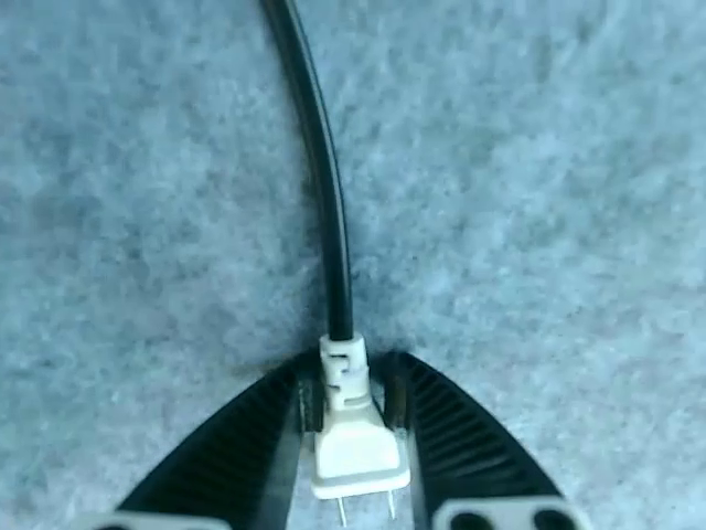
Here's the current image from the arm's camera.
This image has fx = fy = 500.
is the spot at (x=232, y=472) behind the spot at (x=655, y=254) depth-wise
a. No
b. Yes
a
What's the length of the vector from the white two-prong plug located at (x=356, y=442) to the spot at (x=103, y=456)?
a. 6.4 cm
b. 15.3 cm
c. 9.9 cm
a
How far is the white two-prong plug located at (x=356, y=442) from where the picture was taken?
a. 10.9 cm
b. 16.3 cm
a
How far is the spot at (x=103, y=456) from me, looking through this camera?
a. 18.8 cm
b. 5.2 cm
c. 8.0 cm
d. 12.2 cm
d
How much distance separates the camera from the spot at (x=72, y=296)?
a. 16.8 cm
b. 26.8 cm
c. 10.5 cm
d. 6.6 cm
c
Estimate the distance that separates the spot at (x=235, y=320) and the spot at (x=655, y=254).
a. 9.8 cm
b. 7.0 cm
a
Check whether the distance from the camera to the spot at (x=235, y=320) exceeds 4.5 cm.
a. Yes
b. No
a
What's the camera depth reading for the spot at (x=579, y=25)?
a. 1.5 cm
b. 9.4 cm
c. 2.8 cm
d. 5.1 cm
b
